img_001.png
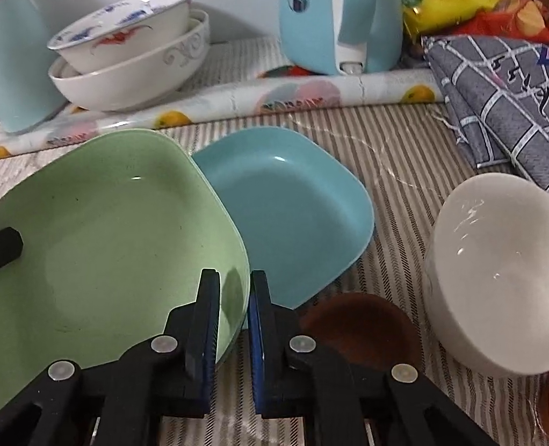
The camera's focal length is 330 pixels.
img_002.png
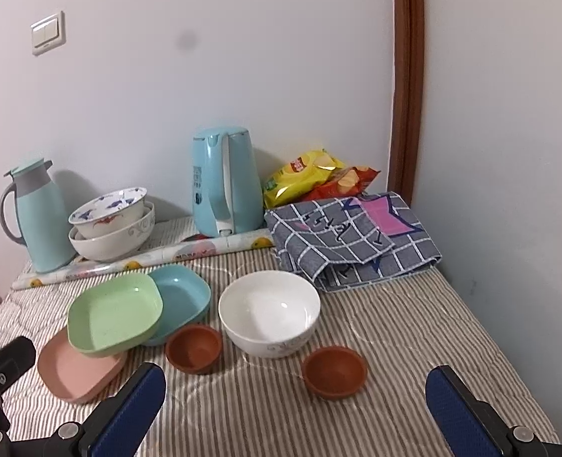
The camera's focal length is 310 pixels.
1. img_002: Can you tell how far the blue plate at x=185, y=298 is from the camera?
44.7cm
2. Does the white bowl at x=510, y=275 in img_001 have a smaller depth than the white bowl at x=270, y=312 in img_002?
yes
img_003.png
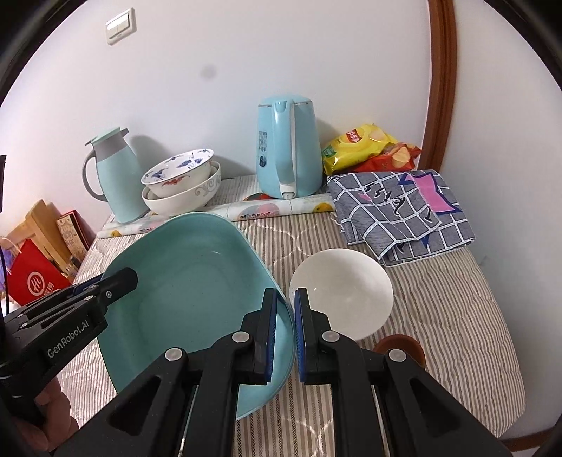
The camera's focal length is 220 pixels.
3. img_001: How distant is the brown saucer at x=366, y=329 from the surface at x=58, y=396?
16.0cm
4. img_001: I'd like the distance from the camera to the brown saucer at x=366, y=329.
17.8cm
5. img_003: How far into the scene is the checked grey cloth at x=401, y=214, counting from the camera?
34.6cm
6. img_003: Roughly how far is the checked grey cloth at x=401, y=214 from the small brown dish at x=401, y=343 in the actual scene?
22.6cm
